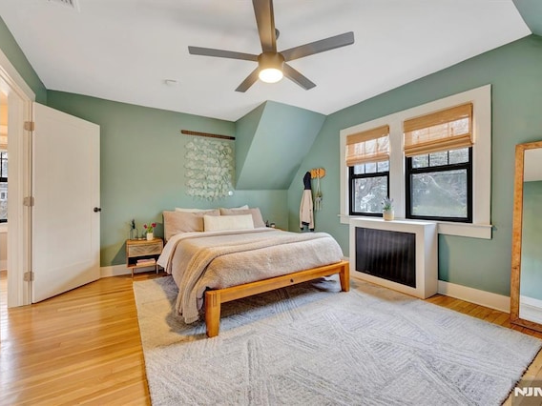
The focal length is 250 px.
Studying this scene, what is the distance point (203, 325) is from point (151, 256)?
1996 millimetres

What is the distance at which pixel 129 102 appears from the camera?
3676 millimetres

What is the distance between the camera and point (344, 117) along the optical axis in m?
4.06

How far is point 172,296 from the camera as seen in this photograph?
2.81 m

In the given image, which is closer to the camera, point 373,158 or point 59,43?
point 59,43

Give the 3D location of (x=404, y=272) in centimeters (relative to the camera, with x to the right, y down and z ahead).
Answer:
(156, 82, 293)

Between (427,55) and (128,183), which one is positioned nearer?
(427,55)

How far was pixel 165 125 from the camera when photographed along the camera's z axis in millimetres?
3985

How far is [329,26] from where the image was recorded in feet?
6.75

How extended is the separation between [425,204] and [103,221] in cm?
438

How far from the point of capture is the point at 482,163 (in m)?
2.57

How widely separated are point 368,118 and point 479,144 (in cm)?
145

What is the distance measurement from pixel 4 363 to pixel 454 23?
422 centimetres

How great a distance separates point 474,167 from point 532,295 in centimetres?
127

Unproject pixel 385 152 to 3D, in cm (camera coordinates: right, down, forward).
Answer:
(158, -71, 346)

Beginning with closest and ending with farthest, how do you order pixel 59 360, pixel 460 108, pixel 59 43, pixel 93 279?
pixel 59 360
pixel 59 43
pixel 460 108
pixel 93 279

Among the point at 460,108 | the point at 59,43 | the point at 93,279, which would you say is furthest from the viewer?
the point at 93,279

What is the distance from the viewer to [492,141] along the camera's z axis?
98.8 inches

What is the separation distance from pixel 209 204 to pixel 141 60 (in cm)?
241

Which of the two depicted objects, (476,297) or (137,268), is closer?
(476,297)

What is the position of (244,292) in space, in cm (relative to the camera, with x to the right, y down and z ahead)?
(-24, 80, 220)

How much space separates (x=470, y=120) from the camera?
2.63m

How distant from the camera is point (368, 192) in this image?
153 inches
